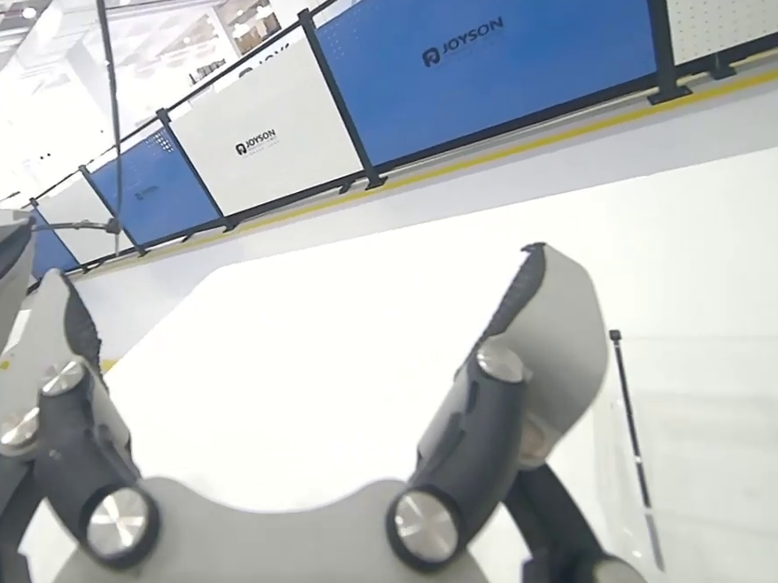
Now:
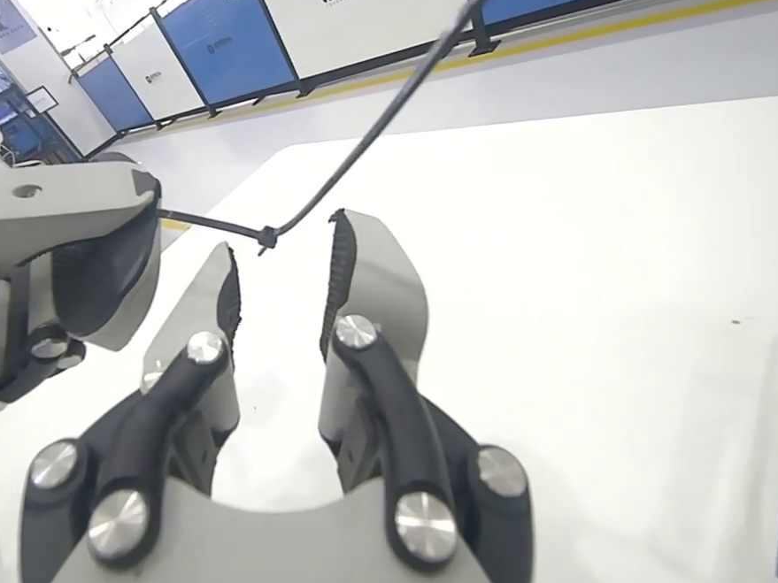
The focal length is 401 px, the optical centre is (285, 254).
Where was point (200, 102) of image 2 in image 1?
[129, 243]
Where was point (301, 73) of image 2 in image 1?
[225, 212]
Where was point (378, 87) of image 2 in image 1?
[295, 218]
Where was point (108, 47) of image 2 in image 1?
[34, 200]
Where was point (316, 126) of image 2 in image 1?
[244, 252]
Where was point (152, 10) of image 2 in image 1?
[81, 167]
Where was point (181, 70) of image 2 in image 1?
[109, 216]
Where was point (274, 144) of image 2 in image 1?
[205, 277]
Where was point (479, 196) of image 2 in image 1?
[392, 284]
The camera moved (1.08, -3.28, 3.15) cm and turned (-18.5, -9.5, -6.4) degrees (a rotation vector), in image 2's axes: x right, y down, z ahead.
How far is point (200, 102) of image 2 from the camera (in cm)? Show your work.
In image 1: (129, 243)
Lens distortion: small
Without the rotation = (129, 243) rotated by (18.5, 9.5, 6.4) degrees = (204, 97)
Shift in y = 97 - 102 = -5 px, too small to triangulate
Depth by eye: about 380.8 cm
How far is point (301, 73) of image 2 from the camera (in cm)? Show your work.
In image 1: (225, 212)
Lens distortion: small
Without the rotation = (225, 212) rotated by (18.5, 9.5, 6.4) degrees = (303, 69)
Shift in y = 69 - 73 = -4 px, too small to triangulate
Depth by eye: about 297.6 cm
